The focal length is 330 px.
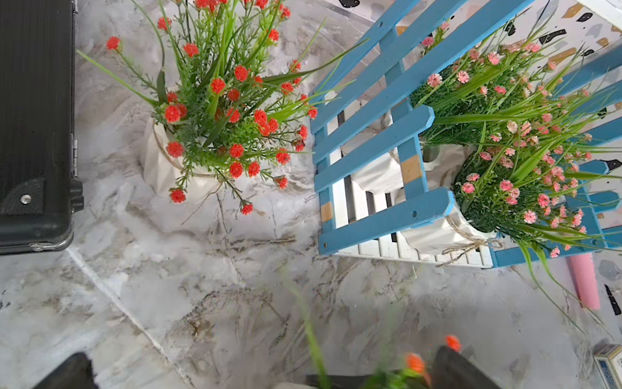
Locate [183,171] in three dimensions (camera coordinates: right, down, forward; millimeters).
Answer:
(-105, -17, 259)

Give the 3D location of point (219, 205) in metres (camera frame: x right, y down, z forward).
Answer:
(-0.099, 0.011, 0.342)

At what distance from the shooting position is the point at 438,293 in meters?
0.476

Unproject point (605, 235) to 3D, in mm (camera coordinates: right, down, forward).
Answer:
(317, 39, 422)

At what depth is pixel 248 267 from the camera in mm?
339

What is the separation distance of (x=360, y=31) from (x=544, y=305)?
1.656 feet

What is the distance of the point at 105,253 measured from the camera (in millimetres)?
270

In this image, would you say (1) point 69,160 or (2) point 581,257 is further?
(2) point 581,257

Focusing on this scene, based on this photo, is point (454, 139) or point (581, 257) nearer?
point (454, 139)

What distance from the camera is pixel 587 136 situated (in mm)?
425

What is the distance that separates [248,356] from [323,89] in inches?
11.73

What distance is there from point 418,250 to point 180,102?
0.347 metres

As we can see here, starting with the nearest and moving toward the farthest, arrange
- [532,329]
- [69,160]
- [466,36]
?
1. [69,160]
2. [466,36]
3. [532,329]

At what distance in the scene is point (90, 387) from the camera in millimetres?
84

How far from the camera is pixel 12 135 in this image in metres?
0.205

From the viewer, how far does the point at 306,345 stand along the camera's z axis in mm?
350

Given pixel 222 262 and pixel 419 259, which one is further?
pixel 419 259

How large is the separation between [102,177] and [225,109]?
0.158 metres

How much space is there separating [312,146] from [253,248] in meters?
0.153

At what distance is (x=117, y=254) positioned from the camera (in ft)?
0.905

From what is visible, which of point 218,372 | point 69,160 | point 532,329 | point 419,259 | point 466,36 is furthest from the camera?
point 532,329

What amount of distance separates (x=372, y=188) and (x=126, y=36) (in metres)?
0.331

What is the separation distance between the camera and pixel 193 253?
0.313m
